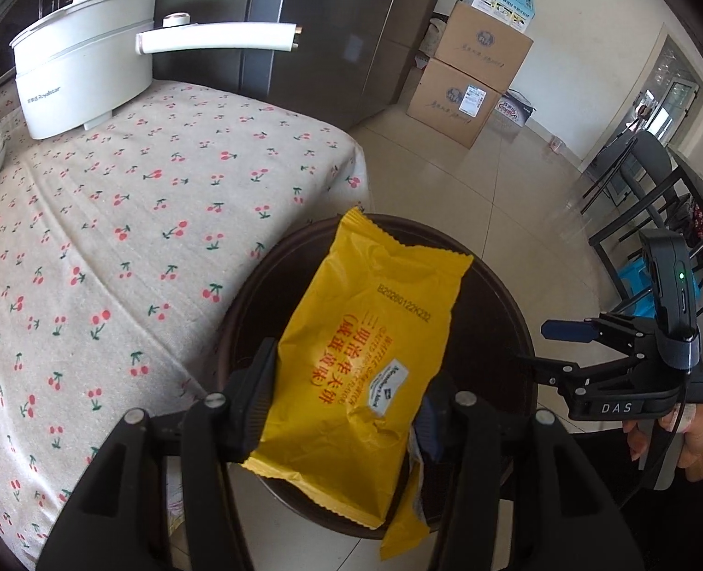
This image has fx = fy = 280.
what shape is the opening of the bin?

round

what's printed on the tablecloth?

small red cherries

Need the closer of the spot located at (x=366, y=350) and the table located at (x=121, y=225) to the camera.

Of the spot located at (x=366, y=350) and the table located at (x=121, y=225), the shallower in depth is the spot located at (x=366, y=350).

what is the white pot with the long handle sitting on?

the cloth-covered table

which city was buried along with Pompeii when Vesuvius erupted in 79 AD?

Herculaneum

